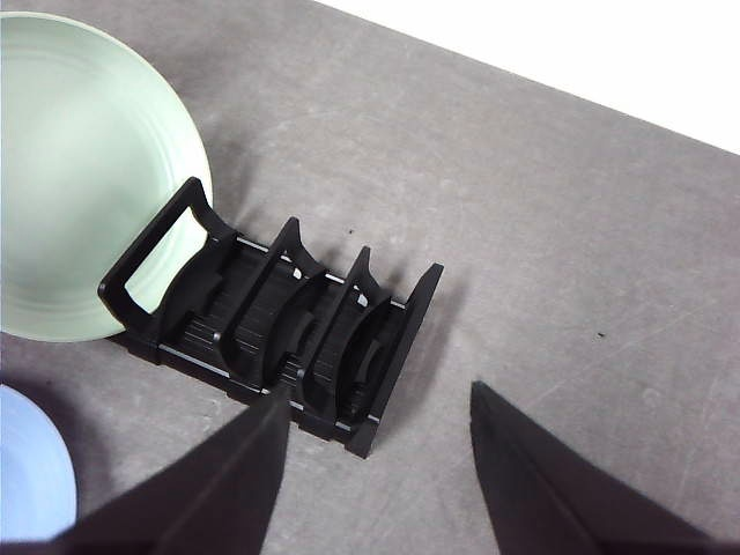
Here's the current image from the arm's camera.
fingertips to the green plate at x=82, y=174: 0.322 m
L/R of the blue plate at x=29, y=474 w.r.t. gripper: left
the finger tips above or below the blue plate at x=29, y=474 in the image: above
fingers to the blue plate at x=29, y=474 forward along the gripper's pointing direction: 0.144 m
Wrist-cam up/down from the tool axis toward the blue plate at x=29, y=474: down
